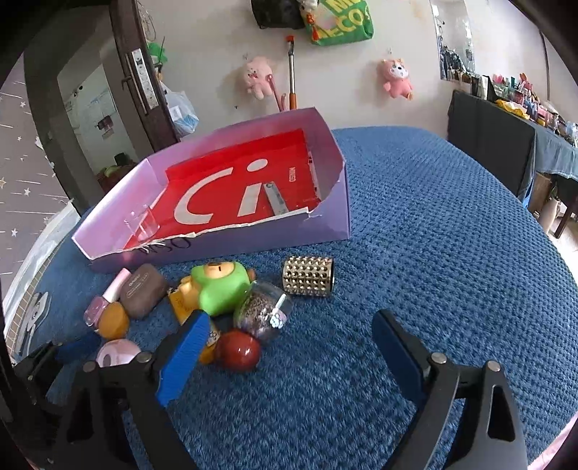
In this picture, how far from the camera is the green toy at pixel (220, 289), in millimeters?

127 mm

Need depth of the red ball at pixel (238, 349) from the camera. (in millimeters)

108 mm

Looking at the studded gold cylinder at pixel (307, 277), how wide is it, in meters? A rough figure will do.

0.03 m

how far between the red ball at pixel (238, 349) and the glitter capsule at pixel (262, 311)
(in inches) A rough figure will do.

1 in

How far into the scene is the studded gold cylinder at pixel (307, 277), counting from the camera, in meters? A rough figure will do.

0.13 m

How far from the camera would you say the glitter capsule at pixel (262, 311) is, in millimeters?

117 mm

